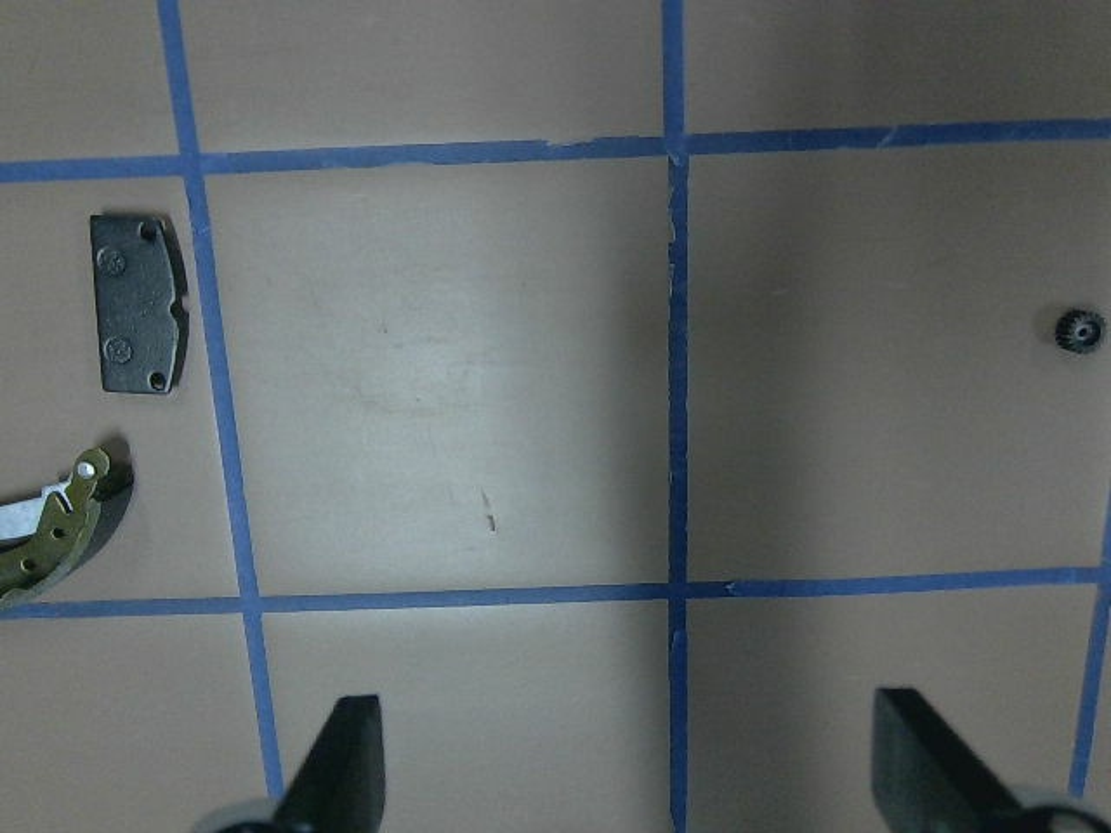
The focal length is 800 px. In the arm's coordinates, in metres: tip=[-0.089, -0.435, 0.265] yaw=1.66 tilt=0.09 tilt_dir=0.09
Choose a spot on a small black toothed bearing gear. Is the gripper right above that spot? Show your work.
Small black toothed bearing gear: at (1082, 328)
Where the gripper would land: (586, 424)
Offset right in the picture ~ 0.256 m
Offset up in the picture ~ 0.045 m
Picture right, in the arm's axes = (cos(yaw), sin(yaw)) = (cos(1.66), sin(1.66)) = (-0.089, 0.996)
Picture up, in the arm's axes = (-sin(yaw), cos(yaw)) = (-0.996, -0.089)
Move = offset right * picture right + offset up * picture up = 0.256 * (-0.089, 0.996) + 0.045 * (-0.996, -0.089) = (-0.068, 0.251) m
New position = tip + move = (-0.089, -0.435) + (-0.068, 0.251) = (-0.157, -0.184) m
Distance to move = sqrt((-0.068)**2 + 0.251**2) = 0.260 m
Lined up (within 0.02 m)? 0.260 >= 0.02, so no
